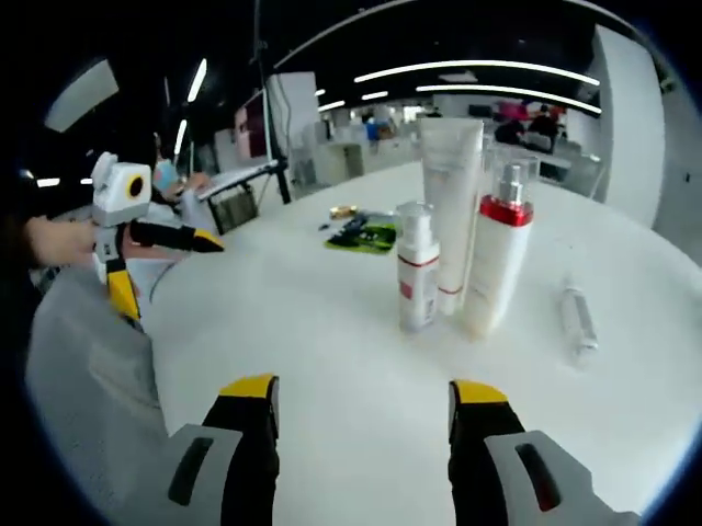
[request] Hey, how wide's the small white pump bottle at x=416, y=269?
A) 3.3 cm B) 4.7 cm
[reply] A) 3.3 cm
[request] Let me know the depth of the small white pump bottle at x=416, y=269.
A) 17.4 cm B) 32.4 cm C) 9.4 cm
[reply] A) 17.4 cm
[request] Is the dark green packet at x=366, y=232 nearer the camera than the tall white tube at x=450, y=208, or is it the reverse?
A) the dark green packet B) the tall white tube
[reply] B) the tall white tube
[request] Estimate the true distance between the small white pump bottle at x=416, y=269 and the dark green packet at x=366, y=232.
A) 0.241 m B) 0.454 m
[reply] A) 0.241 m
